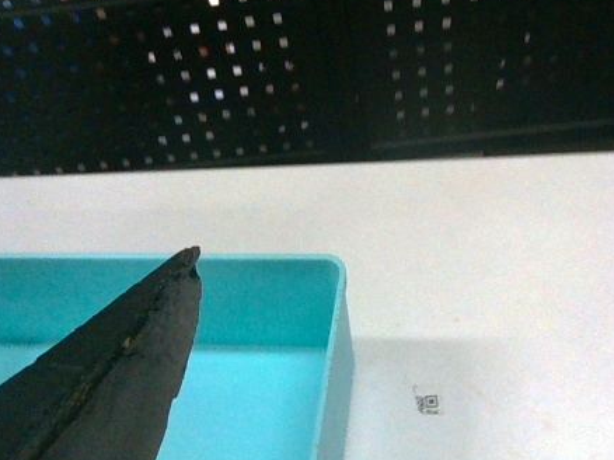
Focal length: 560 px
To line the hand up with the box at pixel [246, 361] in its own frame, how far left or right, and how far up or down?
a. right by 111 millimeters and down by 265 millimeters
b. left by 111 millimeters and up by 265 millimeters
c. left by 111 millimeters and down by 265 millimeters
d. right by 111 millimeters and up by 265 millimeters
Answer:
c. left by 111 millimeters and down by 265 millimeters
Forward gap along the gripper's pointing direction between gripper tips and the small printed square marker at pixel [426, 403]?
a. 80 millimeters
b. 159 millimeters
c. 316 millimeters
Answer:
b. 159 millimeters
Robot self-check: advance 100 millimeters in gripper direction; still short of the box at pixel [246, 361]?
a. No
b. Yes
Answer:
b. Yes
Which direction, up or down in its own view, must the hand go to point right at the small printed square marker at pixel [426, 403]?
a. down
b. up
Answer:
a. down
